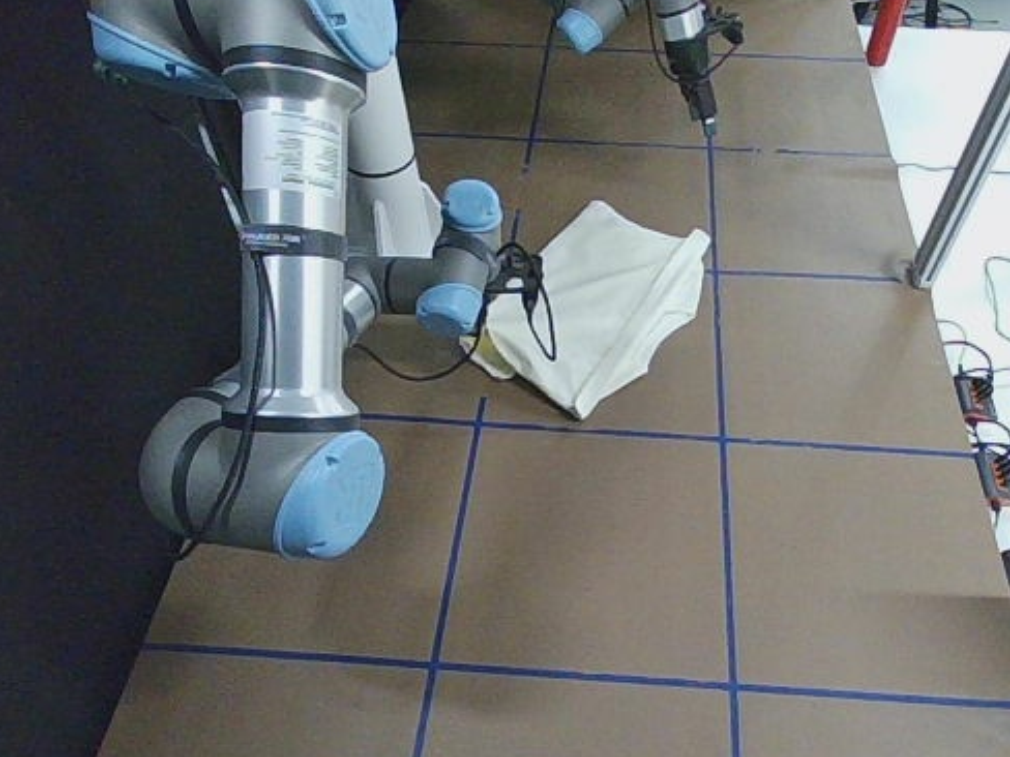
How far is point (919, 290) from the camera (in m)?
1.42
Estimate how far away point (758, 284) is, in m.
1.45
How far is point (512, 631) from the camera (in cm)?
104.8
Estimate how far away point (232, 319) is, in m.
1.32
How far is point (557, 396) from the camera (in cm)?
126.0
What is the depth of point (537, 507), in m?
1.16
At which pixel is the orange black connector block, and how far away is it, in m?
(975, 394), 1.374 m
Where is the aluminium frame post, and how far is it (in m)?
(979, 172), 1.225 m
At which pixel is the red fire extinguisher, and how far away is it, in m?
(893, 1), 1.957 m
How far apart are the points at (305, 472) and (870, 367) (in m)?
1.02
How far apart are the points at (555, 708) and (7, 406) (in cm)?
71.3
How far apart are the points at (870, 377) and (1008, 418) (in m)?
0.30
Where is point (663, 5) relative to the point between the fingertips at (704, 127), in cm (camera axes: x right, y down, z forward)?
-9.6, -13.5, -16.6
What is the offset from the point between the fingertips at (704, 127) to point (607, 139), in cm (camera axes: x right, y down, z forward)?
-17.5, -8.2, 25.8
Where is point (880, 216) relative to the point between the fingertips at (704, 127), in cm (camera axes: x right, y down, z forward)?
37.7, 13.4, 11.1
